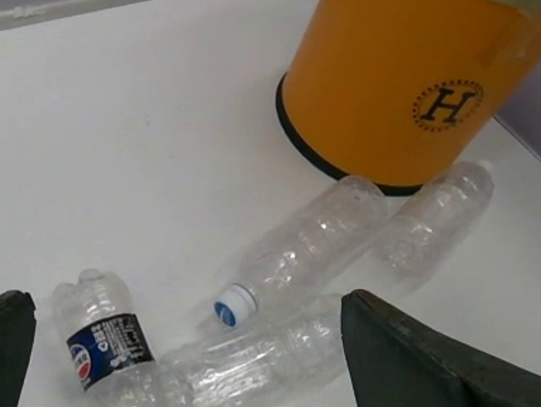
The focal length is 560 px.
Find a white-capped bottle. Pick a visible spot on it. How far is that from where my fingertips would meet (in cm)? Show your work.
Where the fingertips would meet: at (187, 298), depth ≈ 14.9 cm
White-capped bottle: at (298, 257), depth ≈ 54.5 cm
Forward = object depth - fingertip depth = 54.5 - 14.9 = 39.6 cm
Right of the fingertips ≈ 9.3 cm
Down from the fingertips ≈ 0.3 cm
Distance = √(forward² + right² + down²) = √(39.6² + 9.3² + 0.3²) = 40.7 cm
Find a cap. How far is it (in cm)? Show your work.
Location: (235, 307)
Edge pixels: (218, 317), (250, 293)
Apparent size = √((250 - 218)² + (317 - 293)²) = 40 px
Physical size ≈ 3.3 cm
Depth = focal length × physical size / apparent size = 560 × 3.3 / 40 = 46.2 cm
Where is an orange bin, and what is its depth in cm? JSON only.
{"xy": [426, 30], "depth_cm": 46.9}
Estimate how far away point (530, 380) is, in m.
0.08
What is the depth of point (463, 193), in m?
0.59
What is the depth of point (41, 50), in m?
0.63
